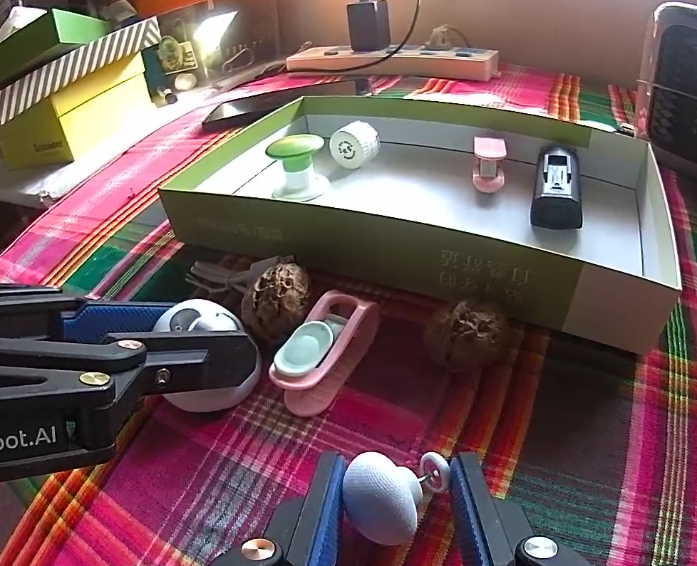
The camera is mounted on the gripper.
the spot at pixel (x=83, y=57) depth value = 38.8 cm.
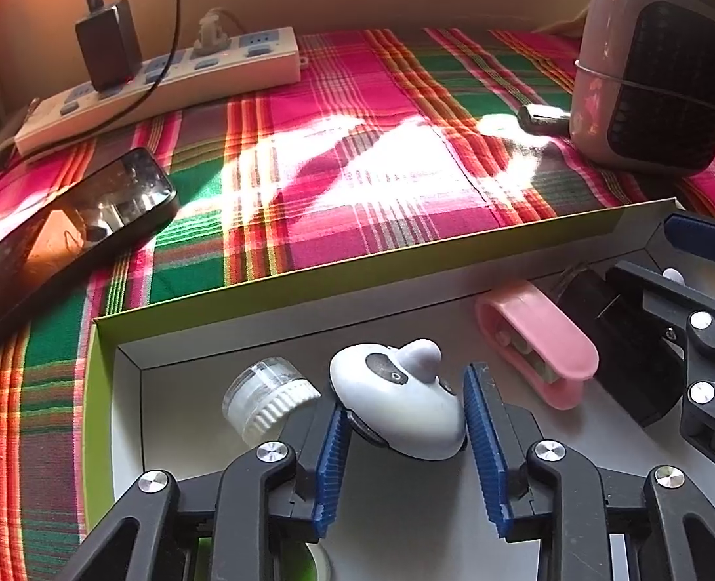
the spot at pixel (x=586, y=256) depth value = 15.2 cm.
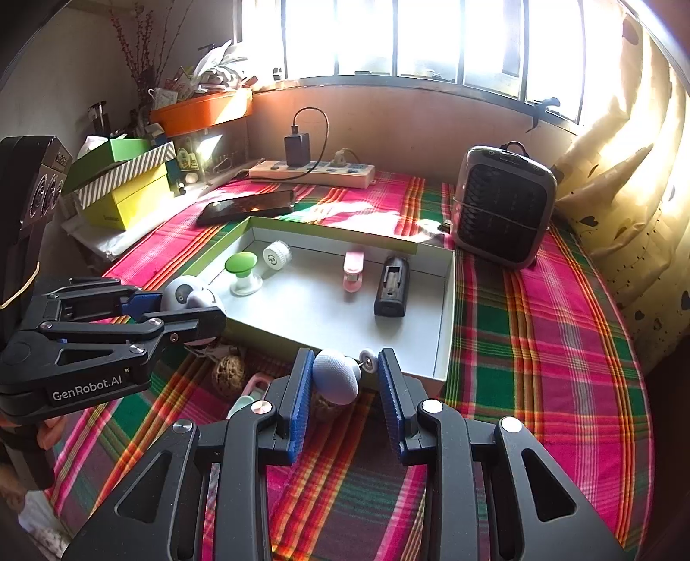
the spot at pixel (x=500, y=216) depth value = 24.6 cm.
